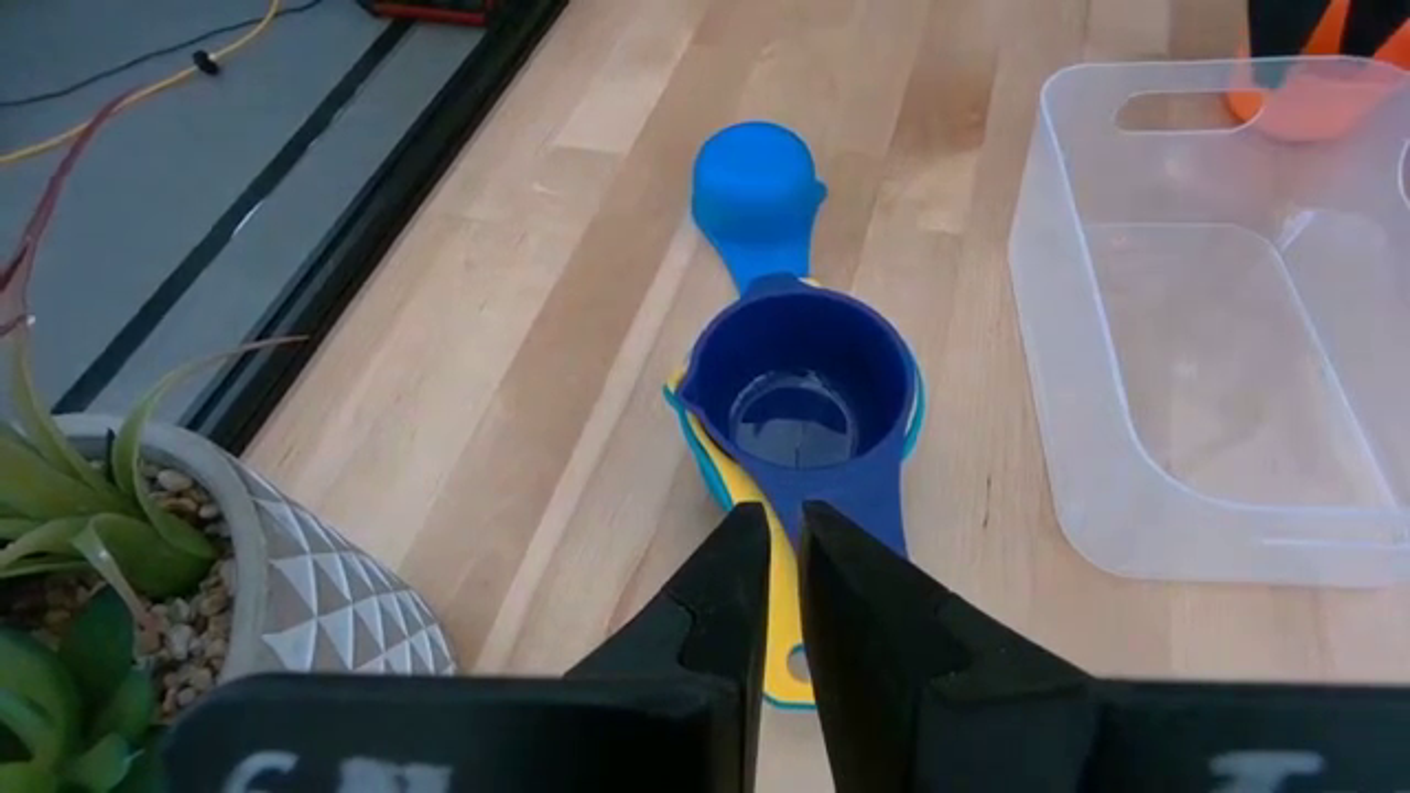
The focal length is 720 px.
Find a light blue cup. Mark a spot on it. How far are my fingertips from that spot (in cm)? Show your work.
Where the fingertips would meet: at (777, 528), depth ≈ 11.0 cm
Light blue cup: at (754, 179), depth ≈ 34.4 cm
Ahead = object depth - fingertip depth = 34.4 - 11.0 = 23.4 cm
Right of the fingertips ≈ 1.1 cm
Down from the fingertips ≈ -12.8 cm
Total distance = √(ahead² + right² + down²) = √(23.4² + 1.1² + (-12.8)²) = 26.7 cm
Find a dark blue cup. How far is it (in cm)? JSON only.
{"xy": [800, 397], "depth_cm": 28.4}
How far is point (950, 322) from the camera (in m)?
0.326
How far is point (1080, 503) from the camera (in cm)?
26.3
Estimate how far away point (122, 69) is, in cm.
204.4
